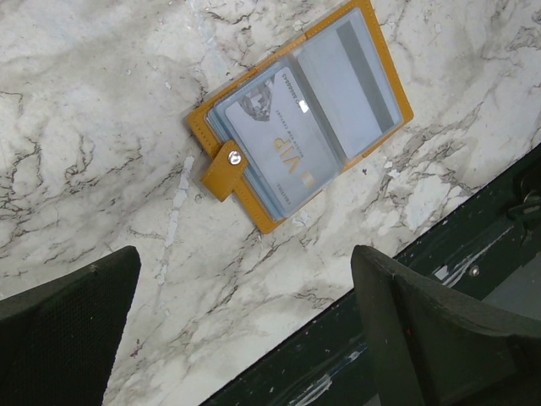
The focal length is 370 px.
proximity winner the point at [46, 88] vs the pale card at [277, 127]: point at [46, 88]
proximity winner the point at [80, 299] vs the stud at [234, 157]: point at [80, 299]
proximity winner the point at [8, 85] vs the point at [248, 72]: point at [8, 85]
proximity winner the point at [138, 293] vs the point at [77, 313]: point at [77, 313]
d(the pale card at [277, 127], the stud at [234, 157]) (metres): 0.037
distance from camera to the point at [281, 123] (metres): 0.248
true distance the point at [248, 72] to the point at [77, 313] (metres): 0.186
